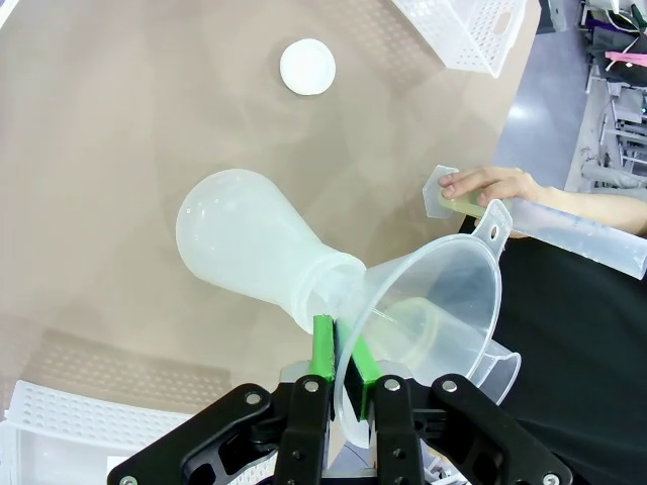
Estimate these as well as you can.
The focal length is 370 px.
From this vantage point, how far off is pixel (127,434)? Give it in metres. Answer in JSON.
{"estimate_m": 0.257}
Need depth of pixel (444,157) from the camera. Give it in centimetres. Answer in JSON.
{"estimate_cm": 45.7}
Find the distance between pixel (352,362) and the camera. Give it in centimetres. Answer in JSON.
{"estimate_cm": 12.5}
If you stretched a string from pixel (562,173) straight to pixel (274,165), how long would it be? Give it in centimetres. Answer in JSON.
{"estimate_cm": 342.9}
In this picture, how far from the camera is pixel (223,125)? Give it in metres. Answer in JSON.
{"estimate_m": 0.292}
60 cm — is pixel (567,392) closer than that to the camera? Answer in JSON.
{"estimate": true}
